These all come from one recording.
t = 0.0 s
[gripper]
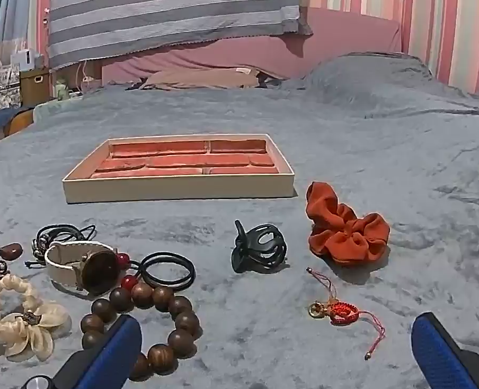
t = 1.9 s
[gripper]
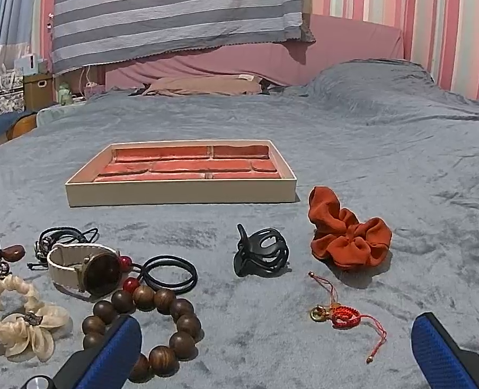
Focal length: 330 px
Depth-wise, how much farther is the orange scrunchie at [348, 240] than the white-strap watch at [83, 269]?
Looks like 51 mm.
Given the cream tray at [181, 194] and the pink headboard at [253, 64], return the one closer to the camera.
The cream tray is in front.
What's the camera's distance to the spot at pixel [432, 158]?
About 537 mm from the camera.
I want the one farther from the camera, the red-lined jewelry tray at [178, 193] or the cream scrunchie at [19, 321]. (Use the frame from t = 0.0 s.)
The red-lined jewelry tray is deeper.
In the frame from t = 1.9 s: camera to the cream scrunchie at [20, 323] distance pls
It's 191 mm away.
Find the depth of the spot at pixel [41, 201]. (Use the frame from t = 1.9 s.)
It's about 454 mm away.
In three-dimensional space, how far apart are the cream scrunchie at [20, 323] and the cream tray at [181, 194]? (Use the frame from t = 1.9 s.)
275 mm or so.
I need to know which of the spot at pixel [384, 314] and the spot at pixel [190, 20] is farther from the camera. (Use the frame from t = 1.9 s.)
The spot at pixel [190, 20] lies farther out.
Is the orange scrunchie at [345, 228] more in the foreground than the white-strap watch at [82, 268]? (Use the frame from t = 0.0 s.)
no
